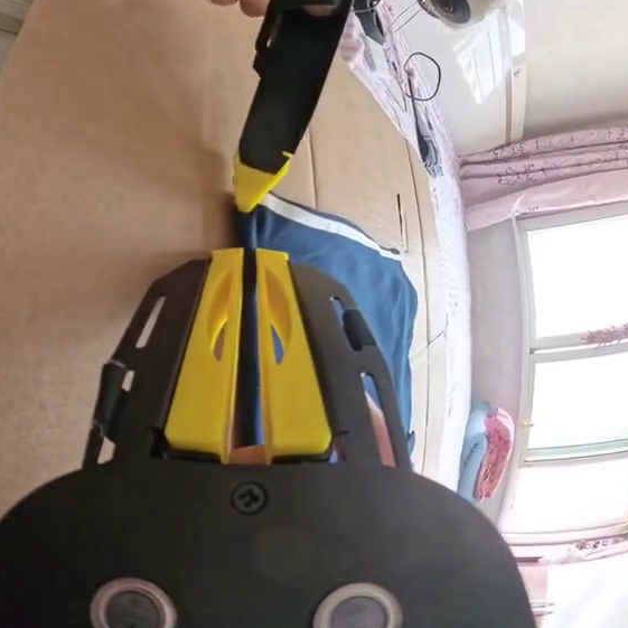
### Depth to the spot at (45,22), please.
14.0cm.

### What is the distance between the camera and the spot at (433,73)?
210.4cm.

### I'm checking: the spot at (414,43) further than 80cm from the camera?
Yes.

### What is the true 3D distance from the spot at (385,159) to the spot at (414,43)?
171.7cm.

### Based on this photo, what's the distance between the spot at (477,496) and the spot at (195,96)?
464.2cm.

